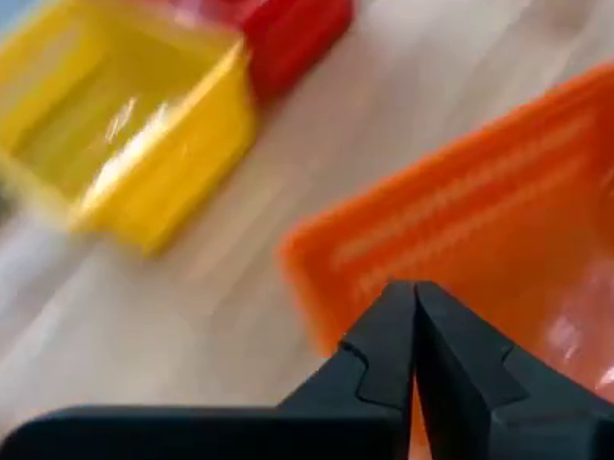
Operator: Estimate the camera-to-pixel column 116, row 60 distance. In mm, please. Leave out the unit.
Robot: 329
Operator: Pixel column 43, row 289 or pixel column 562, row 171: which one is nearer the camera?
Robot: pixel column 562, row 171
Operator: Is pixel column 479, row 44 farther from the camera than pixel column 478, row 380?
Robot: Yes
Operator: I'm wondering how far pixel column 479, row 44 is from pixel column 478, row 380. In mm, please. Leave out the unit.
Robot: 279
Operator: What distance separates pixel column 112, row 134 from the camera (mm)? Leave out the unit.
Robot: 331
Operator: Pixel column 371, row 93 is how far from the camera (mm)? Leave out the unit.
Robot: 299
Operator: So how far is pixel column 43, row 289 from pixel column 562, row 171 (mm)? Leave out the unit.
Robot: 279
